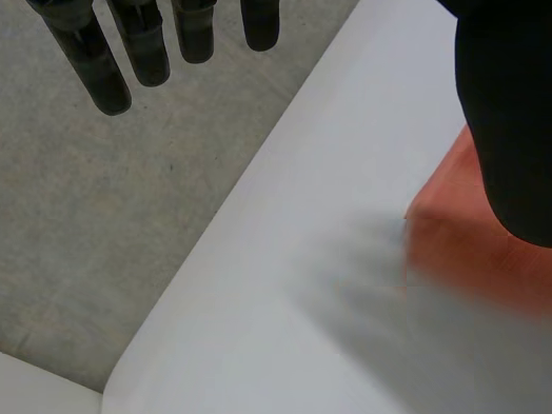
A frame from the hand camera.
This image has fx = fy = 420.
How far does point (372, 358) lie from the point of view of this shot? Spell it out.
Twenty-three centimetres.

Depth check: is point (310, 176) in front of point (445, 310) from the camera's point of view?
No.

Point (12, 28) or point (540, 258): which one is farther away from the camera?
Point (12, 28).

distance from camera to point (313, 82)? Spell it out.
Sixty-four centimetres.

